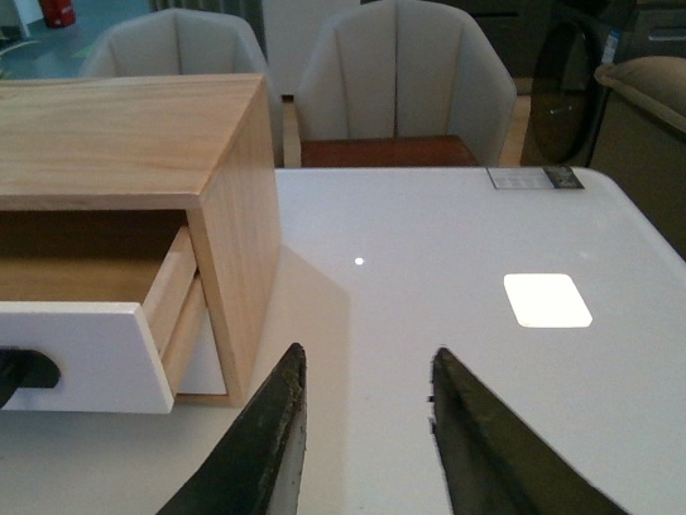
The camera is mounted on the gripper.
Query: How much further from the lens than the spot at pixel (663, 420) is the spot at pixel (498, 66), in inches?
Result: 24.4in.
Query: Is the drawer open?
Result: Yes, the white-fronted drawer is pulled open.
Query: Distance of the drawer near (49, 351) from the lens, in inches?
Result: 10.0in.
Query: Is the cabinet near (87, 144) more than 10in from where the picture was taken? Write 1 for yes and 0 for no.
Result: 1
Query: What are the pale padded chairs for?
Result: They are normally used for sitting on.
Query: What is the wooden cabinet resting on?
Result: The glossy white tabletop.
